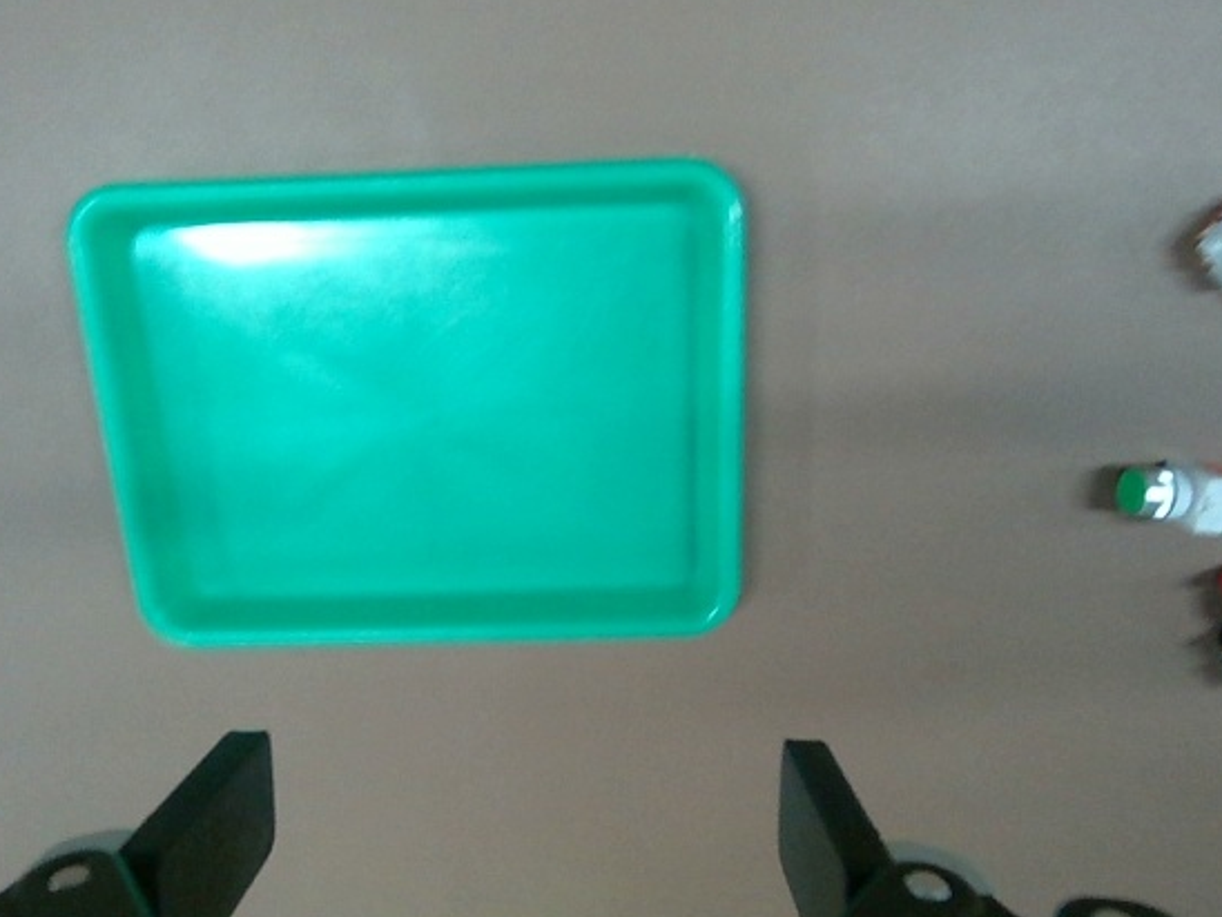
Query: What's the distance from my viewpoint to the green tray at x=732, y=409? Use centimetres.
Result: 44.6 cm
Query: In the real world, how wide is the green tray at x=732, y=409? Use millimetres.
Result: 339 mm
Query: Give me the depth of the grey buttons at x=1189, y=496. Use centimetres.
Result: 45.4 cm
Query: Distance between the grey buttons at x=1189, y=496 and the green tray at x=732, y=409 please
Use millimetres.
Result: 249 mm
